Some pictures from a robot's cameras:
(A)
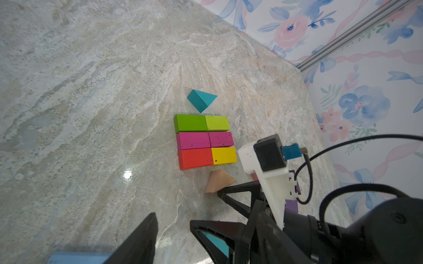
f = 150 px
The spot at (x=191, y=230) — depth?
7.7 inches.

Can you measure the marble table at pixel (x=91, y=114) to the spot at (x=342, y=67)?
35.6 inches.

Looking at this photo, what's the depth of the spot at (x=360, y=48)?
23.7 inches.

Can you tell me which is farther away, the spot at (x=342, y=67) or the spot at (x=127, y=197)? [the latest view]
The spot at (x=342, y=67).

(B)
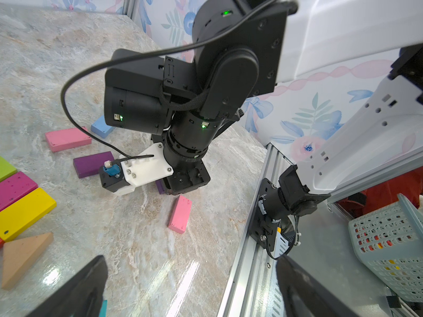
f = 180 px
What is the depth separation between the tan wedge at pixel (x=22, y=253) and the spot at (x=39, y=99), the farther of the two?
4.8 inches.

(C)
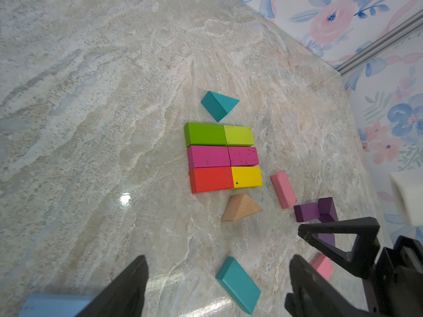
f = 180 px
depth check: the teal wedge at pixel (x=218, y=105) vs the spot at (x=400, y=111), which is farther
The spot at (x=400, y=111).

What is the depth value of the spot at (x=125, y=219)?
7.4 inches.

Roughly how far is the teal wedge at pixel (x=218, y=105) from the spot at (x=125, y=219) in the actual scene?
7.2 inches.

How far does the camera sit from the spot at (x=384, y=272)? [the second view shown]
22.2 inches.

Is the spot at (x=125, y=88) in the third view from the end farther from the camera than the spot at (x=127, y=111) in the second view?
Yes.

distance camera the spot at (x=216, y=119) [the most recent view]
11.3 inches.

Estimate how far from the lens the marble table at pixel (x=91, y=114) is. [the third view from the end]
7.9 inches.

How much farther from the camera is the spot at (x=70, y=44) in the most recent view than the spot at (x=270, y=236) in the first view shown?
5.3 inches.

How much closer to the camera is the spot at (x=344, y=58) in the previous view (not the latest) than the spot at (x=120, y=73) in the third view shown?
2.3 inches.

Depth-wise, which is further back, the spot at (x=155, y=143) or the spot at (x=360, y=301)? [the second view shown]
The spot at (x=360, y=301).

